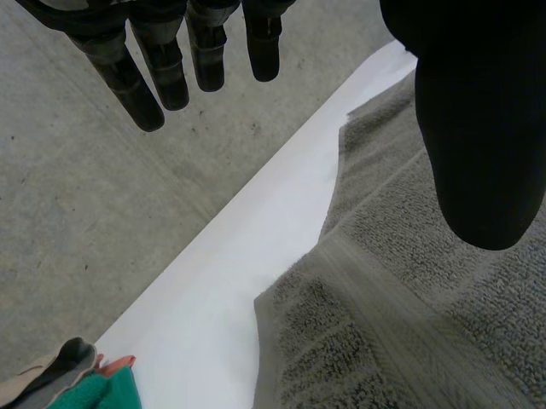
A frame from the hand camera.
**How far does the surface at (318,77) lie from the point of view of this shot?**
Approximately 32.3 inches

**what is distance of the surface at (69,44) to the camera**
Approximately 21.7 inches

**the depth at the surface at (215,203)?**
Approximately 26.5 inches

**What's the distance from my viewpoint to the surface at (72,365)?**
Approximately 14.6 inches

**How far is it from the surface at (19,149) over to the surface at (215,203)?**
Approximately 13.0 inches

